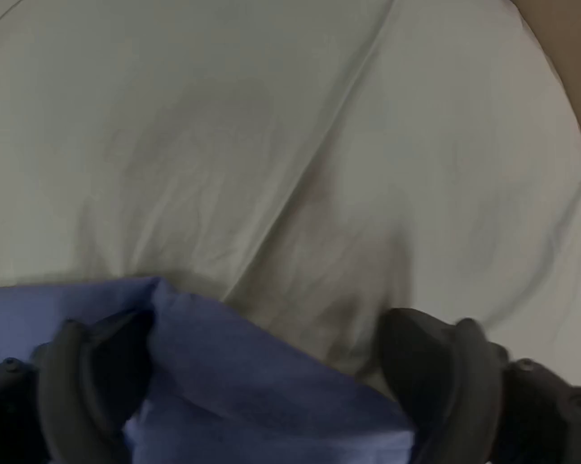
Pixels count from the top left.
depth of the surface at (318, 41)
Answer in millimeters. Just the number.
118
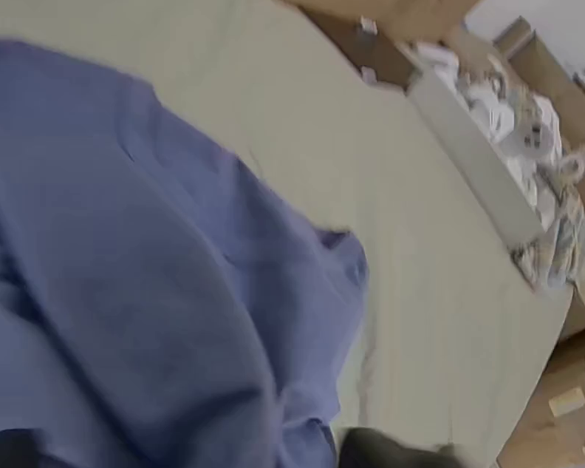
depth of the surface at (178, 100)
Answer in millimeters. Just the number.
306
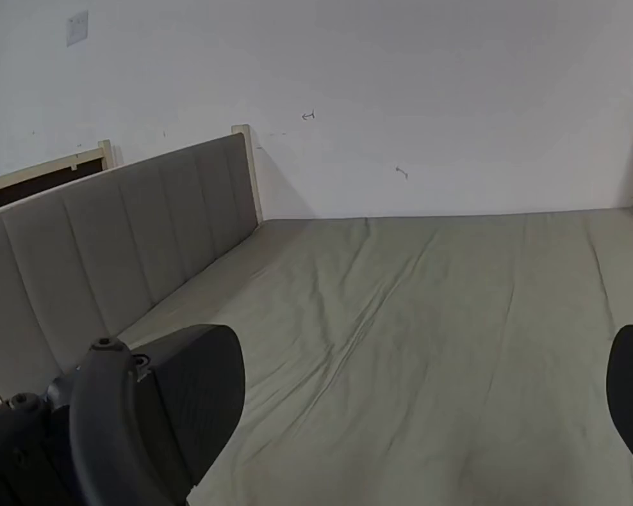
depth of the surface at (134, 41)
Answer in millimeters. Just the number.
1402
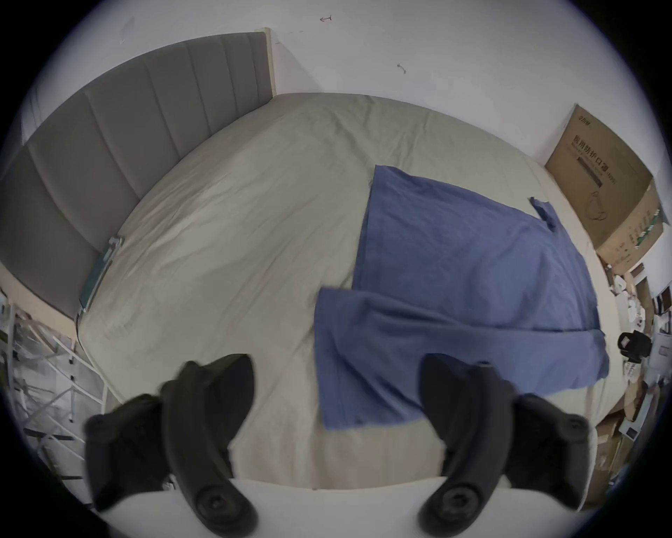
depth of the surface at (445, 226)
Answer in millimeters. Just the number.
258
